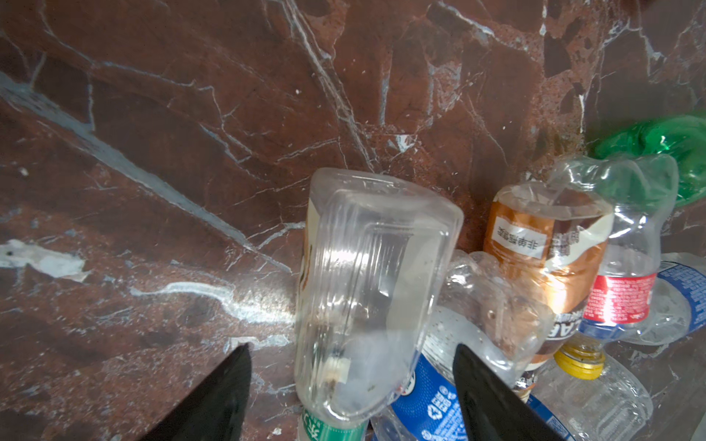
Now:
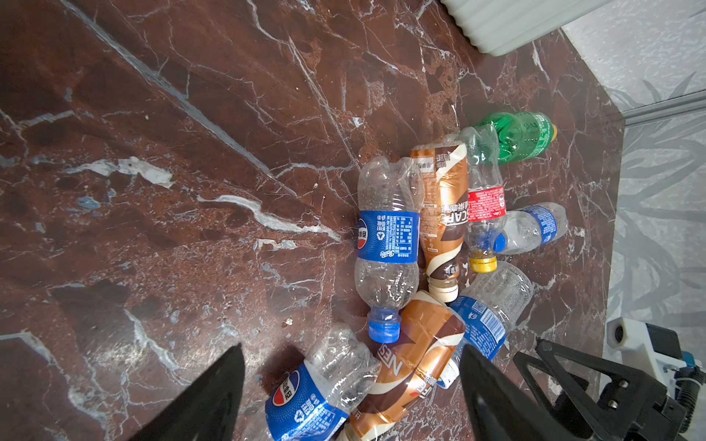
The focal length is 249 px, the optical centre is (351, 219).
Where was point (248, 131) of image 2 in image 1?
[209, 179]
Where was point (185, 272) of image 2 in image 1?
[124, 390]
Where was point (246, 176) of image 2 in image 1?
[208, 252]
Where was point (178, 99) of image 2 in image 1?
[76, 133]
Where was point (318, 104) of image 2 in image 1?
[335, 117]
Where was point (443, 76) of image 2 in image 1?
[578, 40]
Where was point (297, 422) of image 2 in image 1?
out of view
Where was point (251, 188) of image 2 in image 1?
[217, 269]
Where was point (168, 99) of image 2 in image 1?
[59, 135]
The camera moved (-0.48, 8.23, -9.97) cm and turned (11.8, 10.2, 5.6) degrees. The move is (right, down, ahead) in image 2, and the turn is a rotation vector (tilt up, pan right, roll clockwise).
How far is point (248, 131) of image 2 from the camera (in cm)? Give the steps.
In image 1: (209, 179)
Lens distortion: small
Corrected for the turn = (209, 179) rotated by (-11.8, -10.2, -5.6) degrees = (143, 247)
Shift in y = 247 − 131 = 116 px
Pixels from centre = 247 − 219 = 28 px
Depth = (focal length × move down − pixels from centre × move ahead) ÷ shift = (249 × 8.23 − 28 × (-9.97)) ÷ 116 = (2049.27 − (-279.16)) ÷ 116 = 2328.43 ÷ 116 = 20.1 cm
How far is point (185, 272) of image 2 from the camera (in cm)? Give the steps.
In image 1: (124, 390)
Lens distortion: small, but non-square pixels can throw off triangulation
Estimated depth ≈ 18.7 cm
